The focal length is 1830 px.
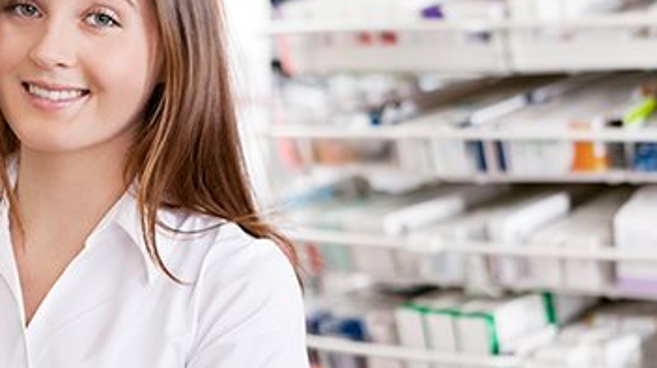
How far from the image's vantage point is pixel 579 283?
3.19 m

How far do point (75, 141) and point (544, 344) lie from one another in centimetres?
156

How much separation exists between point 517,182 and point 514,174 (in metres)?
0.56

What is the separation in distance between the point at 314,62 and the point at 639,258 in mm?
817

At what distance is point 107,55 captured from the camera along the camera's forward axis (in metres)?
1.88

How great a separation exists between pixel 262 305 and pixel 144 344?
0.13 meters

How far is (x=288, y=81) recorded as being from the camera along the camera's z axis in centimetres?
533

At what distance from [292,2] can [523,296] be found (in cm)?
76

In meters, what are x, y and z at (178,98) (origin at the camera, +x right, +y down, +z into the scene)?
(-0.16, -0.09, 1.93)

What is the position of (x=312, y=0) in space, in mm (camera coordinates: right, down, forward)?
(-31, -354, 3564)

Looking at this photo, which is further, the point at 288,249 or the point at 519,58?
the point at 519,58

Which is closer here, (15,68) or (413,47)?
(15,68)

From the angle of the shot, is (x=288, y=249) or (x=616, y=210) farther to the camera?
(x=616, y=210)

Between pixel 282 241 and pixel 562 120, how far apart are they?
1.24 m

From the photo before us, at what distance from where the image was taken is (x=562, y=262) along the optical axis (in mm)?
3190

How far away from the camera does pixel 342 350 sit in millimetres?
3383

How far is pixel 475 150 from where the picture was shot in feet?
10.7

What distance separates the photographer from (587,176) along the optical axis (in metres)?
3.17

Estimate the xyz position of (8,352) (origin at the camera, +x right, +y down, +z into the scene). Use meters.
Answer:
(-0.34, 0.18, 1.92)

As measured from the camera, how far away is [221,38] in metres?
1.99

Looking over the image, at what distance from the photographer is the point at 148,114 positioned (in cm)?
199
